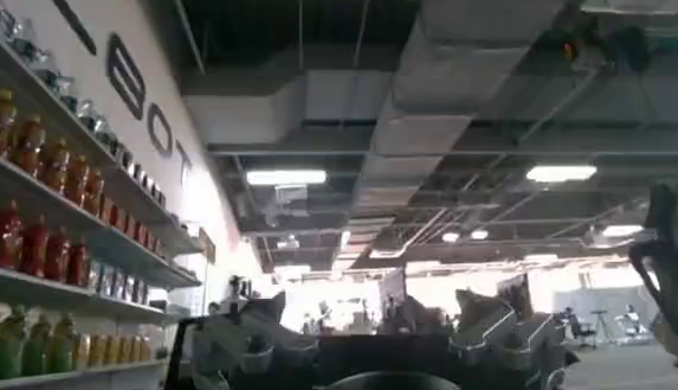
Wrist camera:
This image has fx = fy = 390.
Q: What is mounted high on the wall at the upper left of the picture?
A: Large dark letters
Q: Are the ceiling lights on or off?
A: On
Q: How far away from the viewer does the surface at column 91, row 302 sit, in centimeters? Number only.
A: 145.9
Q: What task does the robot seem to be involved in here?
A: The robot seems to be working near shelves stocked with bottled drinks.
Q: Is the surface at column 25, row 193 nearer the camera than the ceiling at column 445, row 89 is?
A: Yes.
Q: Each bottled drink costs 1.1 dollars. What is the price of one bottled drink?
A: 1.1 dollars
